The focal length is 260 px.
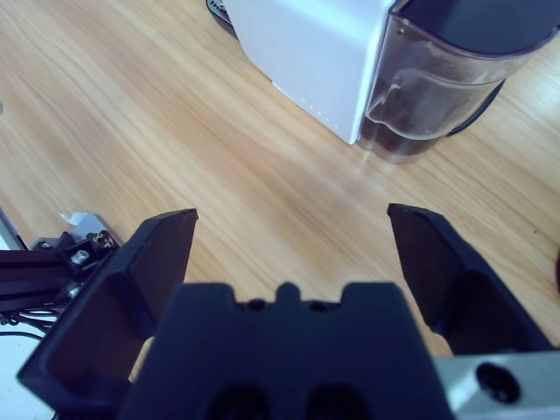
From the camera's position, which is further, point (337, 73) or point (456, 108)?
point (337, 73)

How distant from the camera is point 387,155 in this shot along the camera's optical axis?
27.4 centimetres

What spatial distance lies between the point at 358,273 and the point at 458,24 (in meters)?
0.218

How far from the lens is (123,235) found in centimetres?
32.5

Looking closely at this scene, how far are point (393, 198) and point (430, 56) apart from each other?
16.6cm

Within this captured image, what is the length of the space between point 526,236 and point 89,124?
1.774 ft

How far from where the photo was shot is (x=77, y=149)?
0.350 meters

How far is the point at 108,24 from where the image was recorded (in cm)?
36.7

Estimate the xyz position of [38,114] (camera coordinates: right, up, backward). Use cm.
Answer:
(-36.3, 15.8, -36.8)

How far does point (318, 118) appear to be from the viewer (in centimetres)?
29.9

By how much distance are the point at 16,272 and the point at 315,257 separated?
285mm

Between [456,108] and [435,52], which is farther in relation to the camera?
[456,108]

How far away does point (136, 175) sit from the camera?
332 millimetres

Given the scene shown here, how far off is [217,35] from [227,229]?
255 millimetres

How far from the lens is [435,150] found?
0.280 meters

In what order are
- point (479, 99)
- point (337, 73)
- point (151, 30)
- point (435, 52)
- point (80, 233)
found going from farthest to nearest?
1. point (151, 30)
2. point (80, 233)
3. point (337, 73)
4. point (479, 99)
5. point (435, 52)

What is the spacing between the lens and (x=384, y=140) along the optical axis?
24.5 centimetres

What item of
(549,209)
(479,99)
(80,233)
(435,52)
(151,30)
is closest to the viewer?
(435,52)

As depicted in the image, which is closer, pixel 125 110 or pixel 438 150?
pixel 438 150

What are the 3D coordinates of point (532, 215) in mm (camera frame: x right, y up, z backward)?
(249, 7, -259)

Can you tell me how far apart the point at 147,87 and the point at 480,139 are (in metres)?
0.409

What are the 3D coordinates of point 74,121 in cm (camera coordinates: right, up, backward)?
(-29.6, 14.1, -35.6)

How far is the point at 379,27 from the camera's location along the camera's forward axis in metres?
0.140
